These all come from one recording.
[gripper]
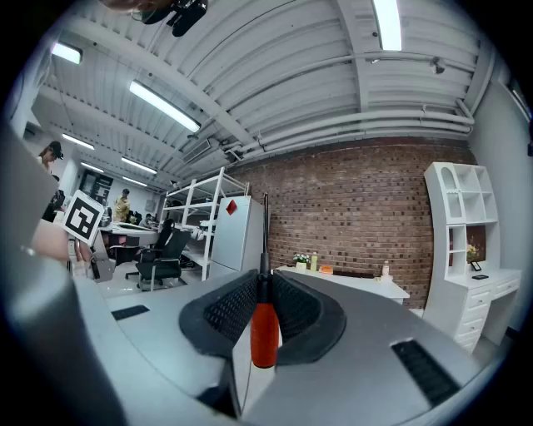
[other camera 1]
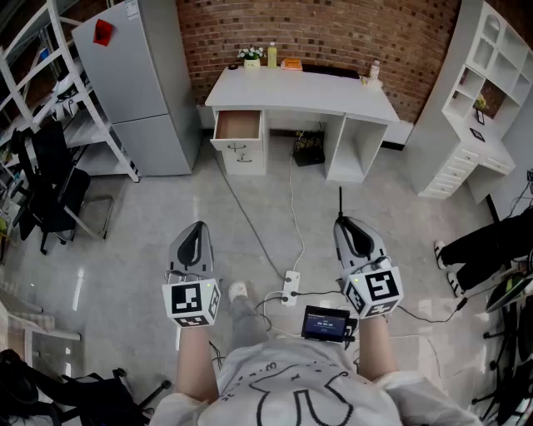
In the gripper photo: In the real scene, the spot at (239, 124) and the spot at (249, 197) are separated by 4.9 ft, point to point.
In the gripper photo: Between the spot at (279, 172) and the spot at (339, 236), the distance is 4.4 ft.
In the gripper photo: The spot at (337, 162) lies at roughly 5.1 ft from the camera.
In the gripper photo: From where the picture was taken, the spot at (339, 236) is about 4.4 ft away.
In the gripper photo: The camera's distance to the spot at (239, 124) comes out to 6.3 ft.
